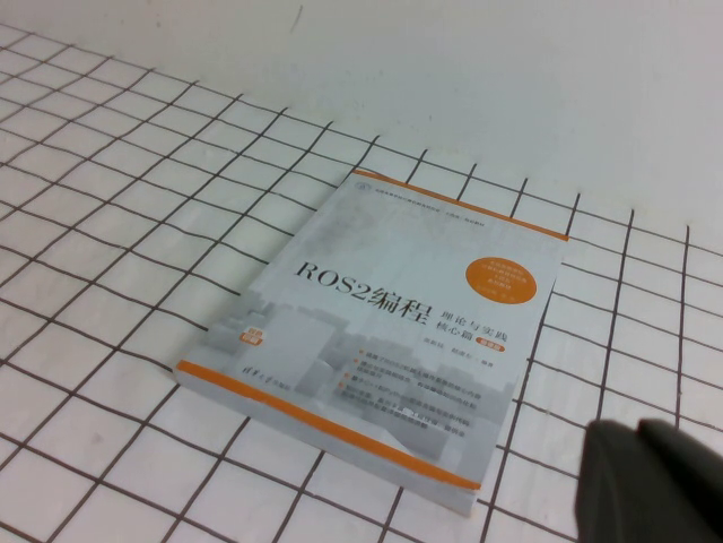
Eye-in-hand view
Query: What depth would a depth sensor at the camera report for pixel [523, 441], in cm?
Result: About 41.8 cm
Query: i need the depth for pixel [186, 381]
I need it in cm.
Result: About 40.9 cm
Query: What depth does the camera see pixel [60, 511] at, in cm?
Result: About 34.6 cm
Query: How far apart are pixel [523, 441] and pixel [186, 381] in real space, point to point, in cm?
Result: About 20.6 cm
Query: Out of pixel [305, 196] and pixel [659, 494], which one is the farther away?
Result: Pixel [305, 196]
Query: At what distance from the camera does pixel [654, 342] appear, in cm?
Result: About 50.1 cm
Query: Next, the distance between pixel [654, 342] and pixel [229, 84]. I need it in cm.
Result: About 46.4 cm
